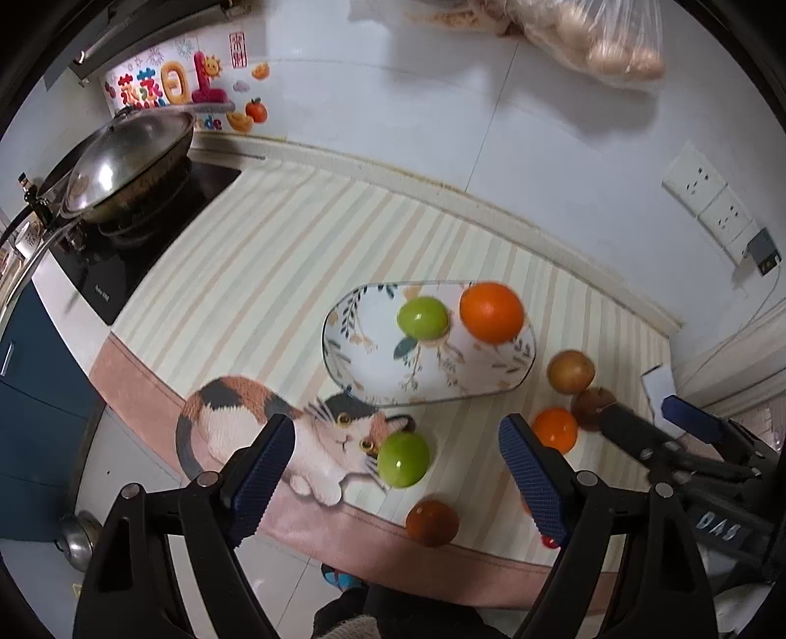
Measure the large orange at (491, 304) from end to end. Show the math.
True size: about 7.5 cm
Endpoints: (491, 282), (491, 343)
Size in the image = 343 - 282 = 61 px
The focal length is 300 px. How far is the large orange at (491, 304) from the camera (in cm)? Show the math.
Distance from the camera = focal length * true size / size in the image = 300 * 7.5 / 61 = 36.9 cm
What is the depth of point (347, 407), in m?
0.350
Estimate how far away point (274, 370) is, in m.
0.357
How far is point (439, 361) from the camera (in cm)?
38.1
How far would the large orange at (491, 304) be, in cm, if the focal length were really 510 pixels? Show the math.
Distance from the camera = focal length * true size / size in the image = 510 * 7.5 / 61 = 62.7 cm
